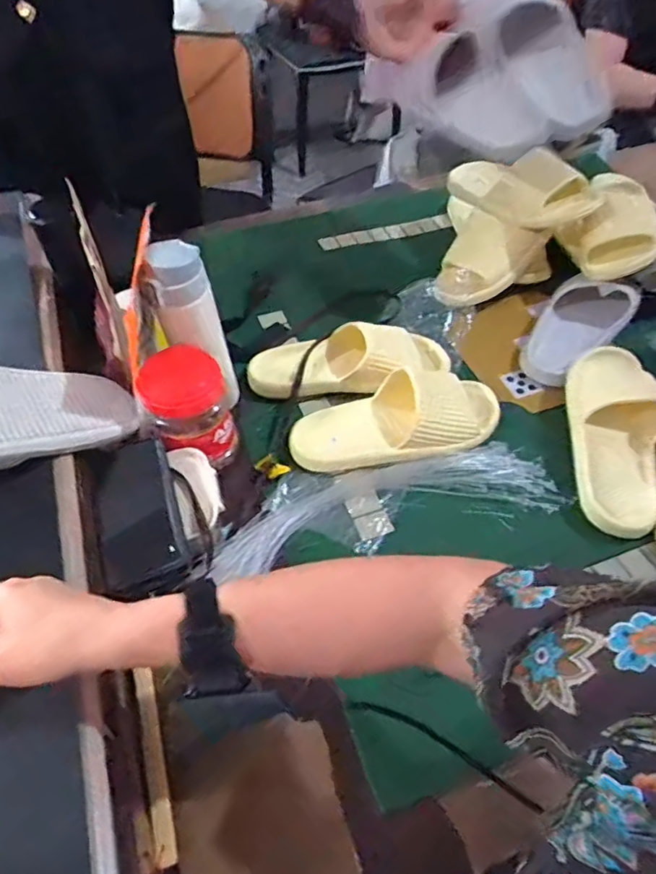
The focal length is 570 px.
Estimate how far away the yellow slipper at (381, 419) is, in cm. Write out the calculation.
Opposite edges: (288, 437), (498, 400)
Real size across the line of sight ≈ 25.6 cm
Size in pixels = √((498 − 288)² + (437 − 400)²) = 213 px
Depth = focal length × real size ÷ size in pixels = 570 × 25.6 ÷ 213 = 68.5 cm
